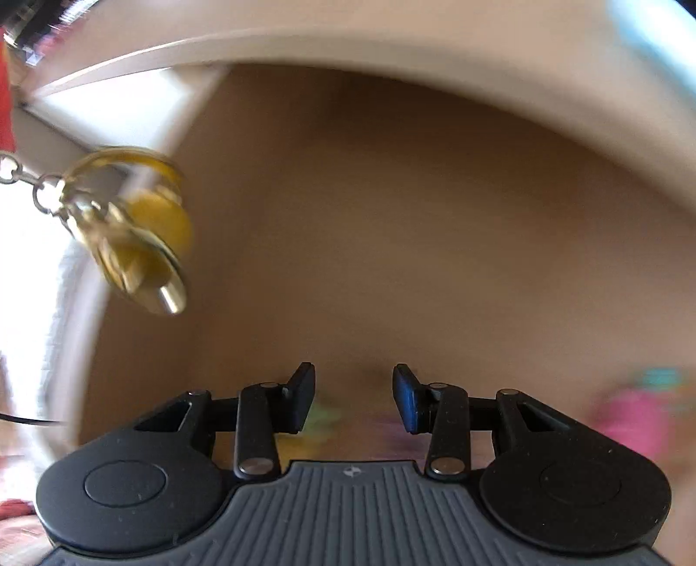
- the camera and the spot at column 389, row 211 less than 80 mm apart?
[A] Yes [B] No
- B
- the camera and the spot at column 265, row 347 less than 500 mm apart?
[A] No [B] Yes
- B
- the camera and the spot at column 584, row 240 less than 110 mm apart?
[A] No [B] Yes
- A
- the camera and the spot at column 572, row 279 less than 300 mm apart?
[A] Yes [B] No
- A
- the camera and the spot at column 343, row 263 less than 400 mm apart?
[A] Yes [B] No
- A
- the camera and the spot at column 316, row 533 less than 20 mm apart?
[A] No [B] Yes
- A
